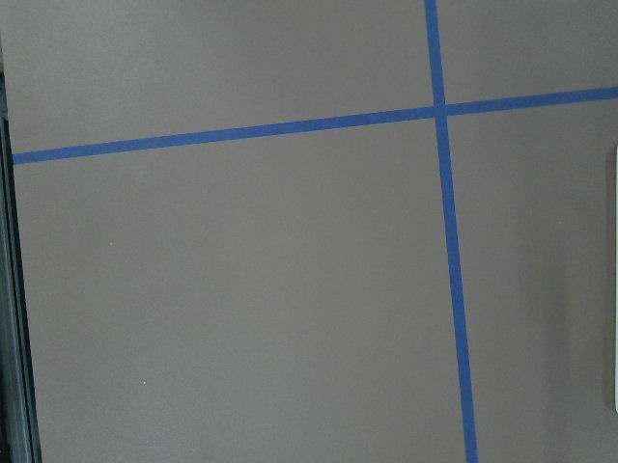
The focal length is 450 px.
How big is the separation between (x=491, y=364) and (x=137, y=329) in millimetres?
319

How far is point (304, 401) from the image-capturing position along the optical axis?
1.324ft

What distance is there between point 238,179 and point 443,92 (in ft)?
0.644

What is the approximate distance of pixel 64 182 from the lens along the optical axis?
16.47 inches

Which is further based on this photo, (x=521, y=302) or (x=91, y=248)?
(x=91, y=248)

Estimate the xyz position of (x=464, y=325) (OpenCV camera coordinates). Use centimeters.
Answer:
(13.5, 8.0, 39.1)

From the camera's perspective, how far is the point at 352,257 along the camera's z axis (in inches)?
15.67

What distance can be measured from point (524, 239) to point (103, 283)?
1.244ft

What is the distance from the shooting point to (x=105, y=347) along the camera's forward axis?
418mm

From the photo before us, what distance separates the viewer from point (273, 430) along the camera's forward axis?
40.6cm

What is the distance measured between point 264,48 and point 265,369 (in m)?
0.289

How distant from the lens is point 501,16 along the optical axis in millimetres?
385

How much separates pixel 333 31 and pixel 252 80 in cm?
8.4

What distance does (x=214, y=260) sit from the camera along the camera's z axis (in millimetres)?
408

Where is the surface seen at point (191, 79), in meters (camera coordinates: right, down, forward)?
(-0.107, -0.140, 0.408)

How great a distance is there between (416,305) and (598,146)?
205 mm

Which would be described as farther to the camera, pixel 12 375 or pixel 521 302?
pixel 12 375

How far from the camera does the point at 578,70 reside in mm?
380

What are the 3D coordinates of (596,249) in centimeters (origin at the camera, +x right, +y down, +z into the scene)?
(24.4, 1.3, 38.1)

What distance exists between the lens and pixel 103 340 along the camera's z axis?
418 millimetres

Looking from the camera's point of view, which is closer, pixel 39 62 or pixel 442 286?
pixel 442 286
